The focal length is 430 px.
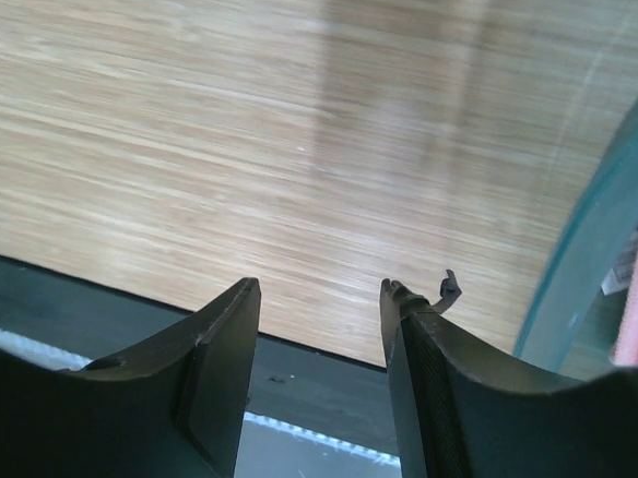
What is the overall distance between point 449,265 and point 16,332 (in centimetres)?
39.5

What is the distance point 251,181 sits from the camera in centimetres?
21.0

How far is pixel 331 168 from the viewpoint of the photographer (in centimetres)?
19.2

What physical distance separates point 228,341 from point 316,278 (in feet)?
0.459

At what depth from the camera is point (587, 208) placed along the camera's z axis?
6.63 inches

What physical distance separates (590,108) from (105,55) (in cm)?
19.6

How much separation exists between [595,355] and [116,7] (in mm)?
276

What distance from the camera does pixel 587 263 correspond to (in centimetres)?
18.0

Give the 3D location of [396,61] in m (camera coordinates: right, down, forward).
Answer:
(0.028, -0.065, 0.155)

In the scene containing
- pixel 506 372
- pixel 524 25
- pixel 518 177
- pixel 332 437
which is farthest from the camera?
pixel 332 437

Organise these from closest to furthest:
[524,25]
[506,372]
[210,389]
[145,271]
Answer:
[506,372]
[210,389]
[524,25]
[145,271]

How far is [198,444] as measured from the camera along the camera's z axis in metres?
0.081

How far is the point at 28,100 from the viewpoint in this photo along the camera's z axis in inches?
8.51

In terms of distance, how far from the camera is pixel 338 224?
21.2 centimetres

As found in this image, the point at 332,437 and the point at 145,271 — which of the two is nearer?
the point at 145,271

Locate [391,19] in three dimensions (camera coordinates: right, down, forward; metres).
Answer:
(0.025, -0.076, 0.146)

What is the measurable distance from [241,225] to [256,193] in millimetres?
25

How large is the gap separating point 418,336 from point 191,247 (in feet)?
0.620

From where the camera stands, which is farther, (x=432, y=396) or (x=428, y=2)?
(x=428, y=2)

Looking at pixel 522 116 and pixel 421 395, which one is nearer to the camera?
pixel 421 395

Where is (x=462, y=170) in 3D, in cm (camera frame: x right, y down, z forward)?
(5.9, -2.8, 17.5)

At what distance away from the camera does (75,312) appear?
341 millimetres

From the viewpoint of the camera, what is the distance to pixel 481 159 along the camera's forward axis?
17.0 centimetres
